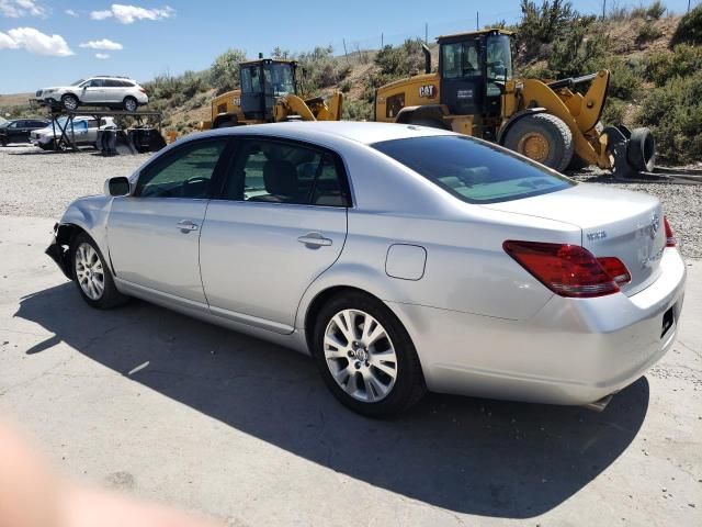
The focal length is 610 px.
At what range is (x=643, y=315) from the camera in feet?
9.27

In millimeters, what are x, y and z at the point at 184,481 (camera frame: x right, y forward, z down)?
(-795, 2900, 1041)

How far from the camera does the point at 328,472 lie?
2945 millimetres

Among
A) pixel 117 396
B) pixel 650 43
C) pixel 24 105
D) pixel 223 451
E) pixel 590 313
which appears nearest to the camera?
pixel 590 313

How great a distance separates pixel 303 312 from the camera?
3.55m

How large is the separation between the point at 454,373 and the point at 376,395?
0.52 metres

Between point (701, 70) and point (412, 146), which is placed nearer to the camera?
point (412, 146)

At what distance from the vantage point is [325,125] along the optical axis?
3.97 meters

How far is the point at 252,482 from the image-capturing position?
9.46ft

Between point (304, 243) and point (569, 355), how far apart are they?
5.11 ft

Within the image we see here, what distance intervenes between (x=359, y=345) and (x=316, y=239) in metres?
0.64

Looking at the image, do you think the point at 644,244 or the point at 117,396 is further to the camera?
the point at 117,396

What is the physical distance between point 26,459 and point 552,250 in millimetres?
2238

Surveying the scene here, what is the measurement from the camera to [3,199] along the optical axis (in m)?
12.6

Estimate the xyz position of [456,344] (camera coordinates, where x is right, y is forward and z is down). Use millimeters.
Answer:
(515, 2951, 392)

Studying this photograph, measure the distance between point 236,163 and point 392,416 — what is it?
1.97 m

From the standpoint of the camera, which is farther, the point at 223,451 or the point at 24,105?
the point at 24,105

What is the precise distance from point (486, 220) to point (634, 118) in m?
17.7

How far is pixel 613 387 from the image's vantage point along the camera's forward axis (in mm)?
2799

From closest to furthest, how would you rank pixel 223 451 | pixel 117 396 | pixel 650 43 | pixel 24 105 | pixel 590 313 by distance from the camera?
1. pixel 590 313
2. pixel 223 451
3. pixel 117 396
4. pixel 650 43
5. pixel 24 105

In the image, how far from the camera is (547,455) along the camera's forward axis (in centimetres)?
301

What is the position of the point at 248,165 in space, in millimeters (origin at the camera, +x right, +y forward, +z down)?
(-684, 4043, -654)

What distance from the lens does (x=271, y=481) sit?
9.48 ft
